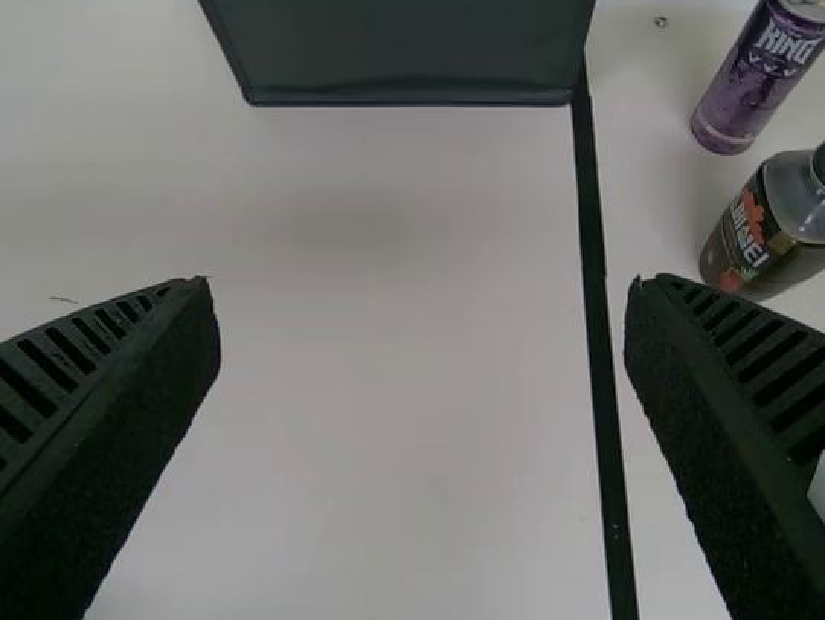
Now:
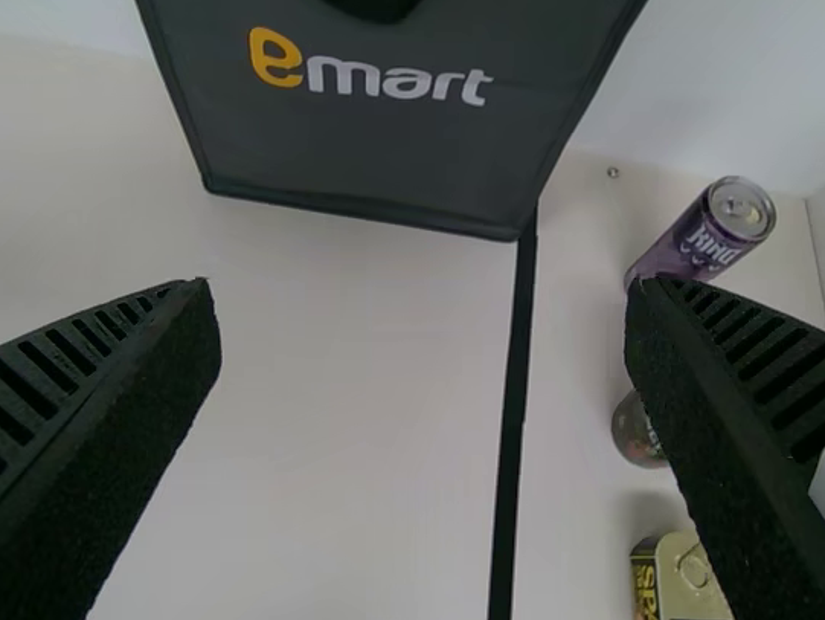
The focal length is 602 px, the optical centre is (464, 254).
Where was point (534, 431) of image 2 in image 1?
[619, 285]
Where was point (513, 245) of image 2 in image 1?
[565, 108]
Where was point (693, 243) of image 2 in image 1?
[762, 47]
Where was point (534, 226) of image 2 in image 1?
[585, 84]
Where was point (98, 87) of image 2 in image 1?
[126, 28]
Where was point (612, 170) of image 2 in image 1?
[659, 19]
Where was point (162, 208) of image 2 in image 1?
[207, 128]
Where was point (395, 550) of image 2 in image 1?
[493, 415]
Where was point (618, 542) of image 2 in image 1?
hidden
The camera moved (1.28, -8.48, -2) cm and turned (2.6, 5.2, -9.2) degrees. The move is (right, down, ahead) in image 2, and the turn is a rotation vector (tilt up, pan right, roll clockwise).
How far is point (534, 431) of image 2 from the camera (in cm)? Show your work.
Match in image 1: (619, 285)
Lens distortion: small
With the camera's turn undone = (619, 285) rotated by (-2.6, -5.2, 9.2) degrees = (554, 331)
Parallax in y = 331 − 431 = -100 px
Pixels from centre = 331 − 254 = 77 px
Depth = (focal length × move down − pixels from centre × move ahead) / parallax = (602 × (-8.48) − 77 × (-2)) / (-100) = (-5104.96 − (-154)) / (-100) = -4950.96 / (-100) = 49.5 cm
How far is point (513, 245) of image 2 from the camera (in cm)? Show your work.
Match in image 1: (565, 108)
Lens distortion: small
With the camera's turn undone = (565, 108) rotated by (-2.6, -5.2, 9.2) degrees = (528, 151)
Parallax in y = 151 − 245 = -94 px
Pixels from centre = 151 − 254 = -103 px
Depth = (focal length × move down − pixels from centre × move ahead) / parallax = (602 × (-8.48) − (-103) × (-2)) / (-94) = (-5104.96 − 206) / (-94) = -5310.96 / (-94) = 56.5 cm
